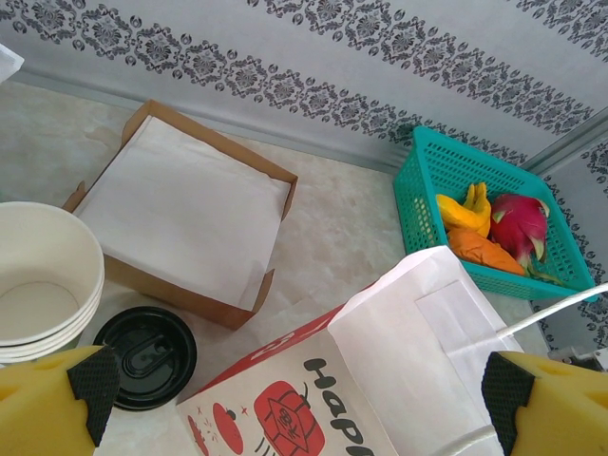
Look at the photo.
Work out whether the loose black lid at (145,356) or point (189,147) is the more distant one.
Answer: In terms of distance to the camera, between the loose black lid at (145,356) and point (189,147) the larger belongs to point (189,147).
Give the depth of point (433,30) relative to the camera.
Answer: The camera depth at point (433,30) is 502 millimetres.
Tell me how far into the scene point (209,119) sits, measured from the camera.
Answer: The camera is separated from point (209,119) by 575 millimetres.
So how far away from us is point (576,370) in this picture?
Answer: The z-distance from the camera to point (576,370) is 78 millimetres.
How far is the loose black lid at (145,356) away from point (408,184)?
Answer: distance from the loose black lid at (145,356) to point (408,184) is roughly 468 millimetres
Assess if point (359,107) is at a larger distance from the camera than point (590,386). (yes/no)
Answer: Yes
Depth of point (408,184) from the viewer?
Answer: The camera sees point (408,184) at a depth of 621 millimetres.
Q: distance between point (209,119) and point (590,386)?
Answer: The 3D distance between point (209,119) and point (590,386) comes to 575 millimetres.
